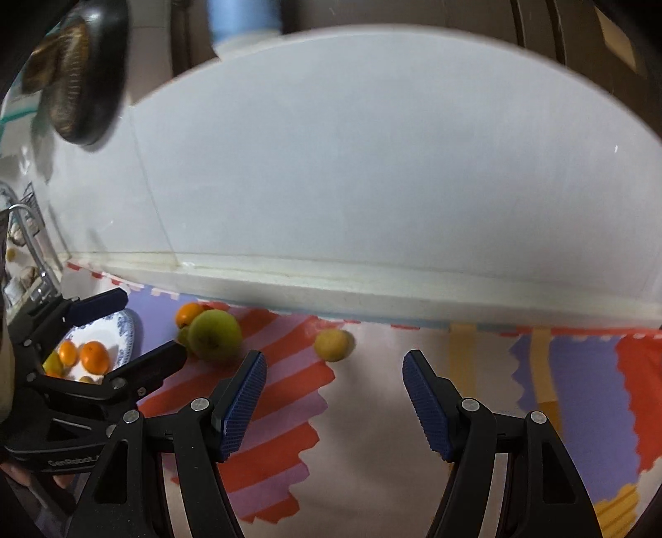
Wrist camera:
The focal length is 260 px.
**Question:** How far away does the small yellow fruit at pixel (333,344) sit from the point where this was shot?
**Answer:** The depth is 20.3 centimeters.

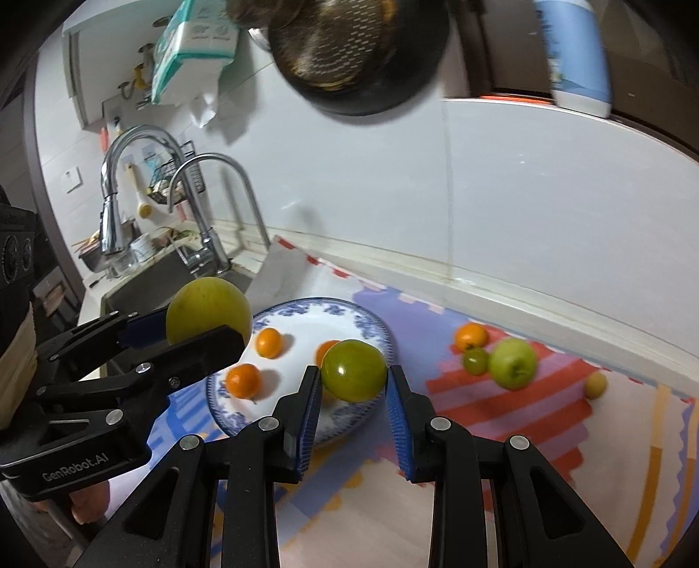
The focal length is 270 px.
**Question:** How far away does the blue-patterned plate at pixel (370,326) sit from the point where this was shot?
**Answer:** The depth is 31.6 centimeters.

